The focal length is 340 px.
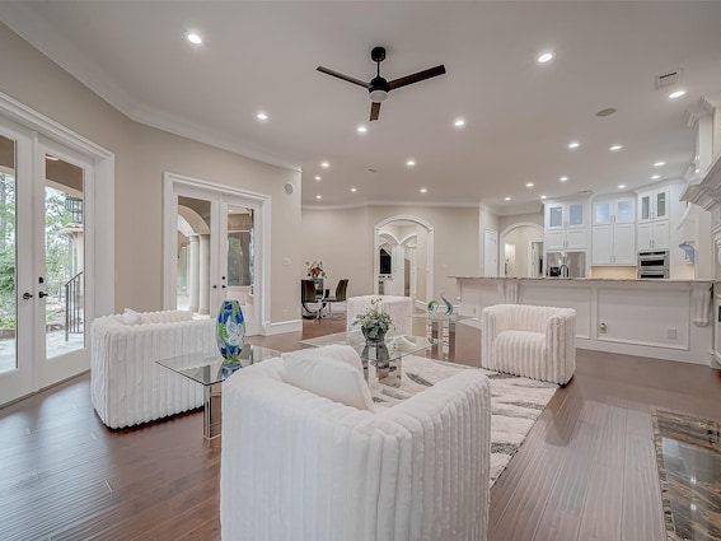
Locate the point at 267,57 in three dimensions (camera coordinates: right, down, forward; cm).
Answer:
(-86, -196, 310)

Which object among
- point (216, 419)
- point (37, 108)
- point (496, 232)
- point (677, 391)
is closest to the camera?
point (216, 419)

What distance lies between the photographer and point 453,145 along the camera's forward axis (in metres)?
5.28

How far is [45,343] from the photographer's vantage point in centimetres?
304

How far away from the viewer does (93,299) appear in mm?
3643

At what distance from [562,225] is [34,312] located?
32.6 ft

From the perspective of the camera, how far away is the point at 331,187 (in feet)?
26.4

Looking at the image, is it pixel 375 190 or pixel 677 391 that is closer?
pixel 677 391

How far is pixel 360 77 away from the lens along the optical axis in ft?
11.3

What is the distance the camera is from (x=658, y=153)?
5.53m

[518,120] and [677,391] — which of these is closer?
[677,391]

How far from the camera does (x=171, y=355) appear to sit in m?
2.56

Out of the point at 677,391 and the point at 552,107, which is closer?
the point at 677,391

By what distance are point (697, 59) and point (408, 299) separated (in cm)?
394

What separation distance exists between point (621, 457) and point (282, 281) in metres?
4.96

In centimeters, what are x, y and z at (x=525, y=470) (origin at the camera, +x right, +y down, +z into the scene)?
(96, 116, 197)

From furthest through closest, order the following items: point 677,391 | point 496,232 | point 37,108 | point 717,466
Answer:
point 496,232, point 677,391, point 37,108, point 717,466

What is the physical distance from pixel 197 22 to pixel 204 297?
11.5ft

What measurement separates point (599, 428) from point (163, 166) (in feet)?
17.5

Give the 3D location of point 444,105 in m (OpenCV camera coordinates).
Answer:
(0.98, -1.93, 3.97)

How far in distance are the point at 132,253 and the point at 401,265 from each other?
29.7ft

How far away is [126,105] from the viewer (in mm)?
3888

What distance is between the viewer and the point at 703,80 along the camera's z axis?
3.46 m
